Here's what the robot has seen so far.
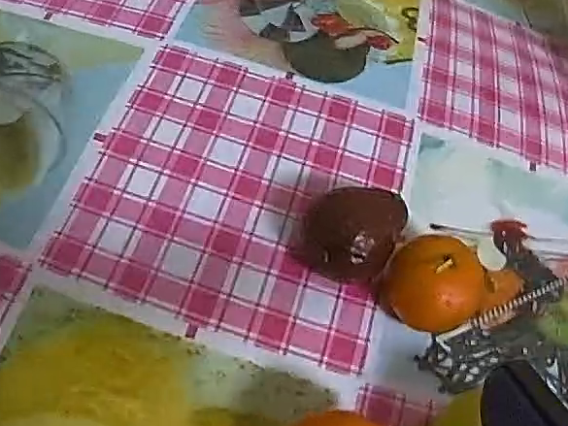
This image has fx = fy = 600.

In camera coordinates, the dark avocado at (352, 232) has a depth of 7.7 inches.
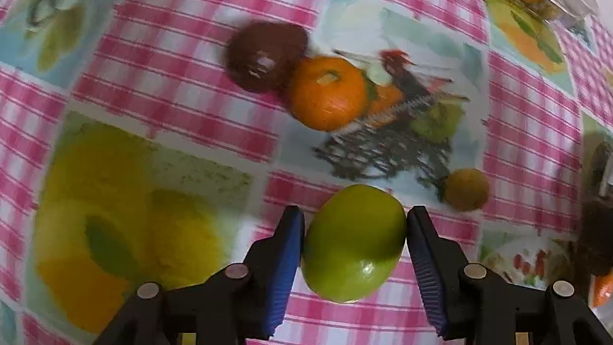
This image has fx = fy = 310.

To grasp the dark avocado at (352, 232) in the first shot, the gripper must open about 1.4 inches.
